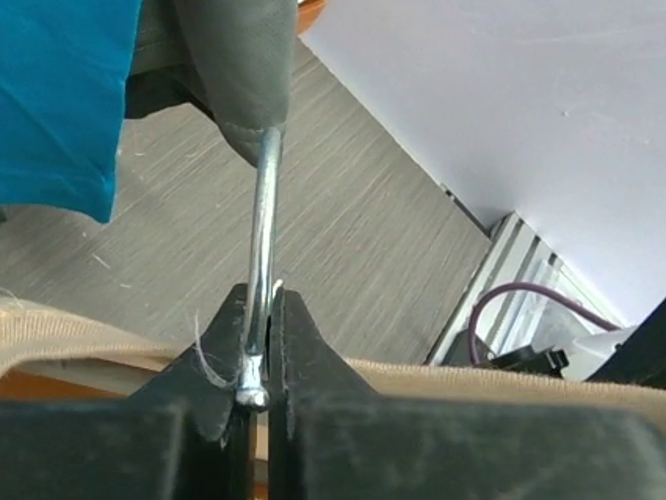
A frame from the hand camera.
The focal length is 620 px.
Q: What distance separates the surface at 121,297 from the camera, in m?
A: 0.456 meters.
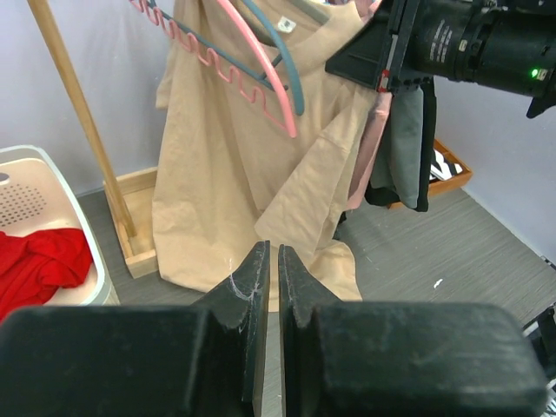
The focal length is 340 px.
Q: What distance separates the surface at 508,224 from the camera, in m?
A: 0.849 meters.
